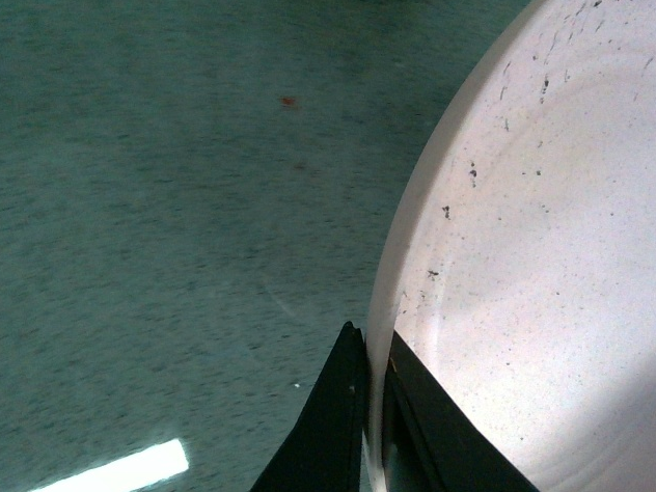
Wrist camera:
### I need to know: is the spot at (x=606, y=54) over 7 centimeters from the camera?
yep

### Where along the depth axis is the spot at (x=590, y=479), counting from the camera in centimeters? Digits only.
15.8

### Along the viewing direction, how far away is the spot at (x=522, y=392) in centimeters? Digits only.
13.6

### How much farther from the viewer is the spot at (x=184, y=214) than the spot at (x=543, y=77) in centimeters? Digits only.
15.7

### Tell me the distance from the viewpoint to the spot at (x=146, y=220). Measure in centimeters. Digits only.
25.7

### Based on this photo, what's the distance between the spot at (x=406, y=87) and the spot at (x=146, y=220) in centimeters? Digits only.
19.8

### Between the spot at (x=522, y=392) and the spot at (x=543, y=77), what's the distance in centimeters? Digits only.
9.7

